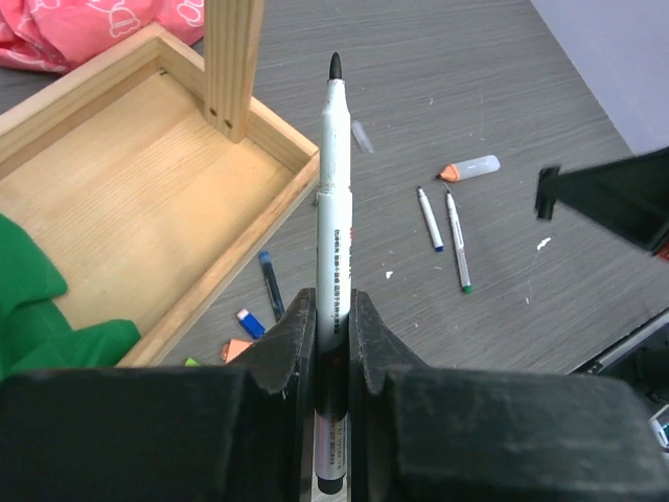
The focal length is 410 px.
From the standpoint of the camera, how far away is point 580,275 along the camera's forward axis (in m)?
0.542

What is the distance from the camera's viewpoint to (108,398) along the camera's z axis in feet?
0.108

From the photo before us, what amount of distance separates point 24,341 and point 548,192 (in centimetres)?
41.2

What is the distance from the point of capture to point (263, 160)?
17.97 inches

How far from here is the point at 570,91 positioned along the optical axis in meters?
0.678

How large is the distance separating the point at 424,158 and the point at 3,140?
44.3 cm

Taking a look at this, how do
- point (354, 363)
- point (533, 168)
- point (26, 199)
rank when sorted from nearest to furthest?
1. point (354, 363)
2. point (26, 199)
3. point (533, 168)

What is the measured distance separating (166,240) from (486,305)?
0.361 m

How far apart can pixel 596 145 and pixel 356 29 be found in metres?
0.420

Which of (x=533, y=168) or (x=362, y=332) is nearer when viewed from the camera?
(x=362, y=332)

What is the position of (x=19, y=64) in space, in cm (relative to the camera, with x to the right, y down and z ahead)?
(-31.1, -18.5, 39.9)

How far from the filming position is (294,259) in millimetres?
433

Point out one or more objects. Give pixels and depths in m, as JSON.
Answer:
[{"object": "white pen", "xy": [335, 199], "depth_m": 0.109}]

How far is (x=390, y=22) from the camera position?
609mm

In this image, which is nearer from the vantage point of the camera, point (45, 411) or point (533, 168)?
point (45, 411)

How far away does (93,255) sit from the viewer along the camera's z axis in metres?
0.373

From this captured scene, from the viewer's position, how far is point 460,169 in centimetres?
52.7

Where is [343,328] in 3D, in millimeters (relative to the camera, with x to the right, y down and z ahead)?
(2, 22, 117)
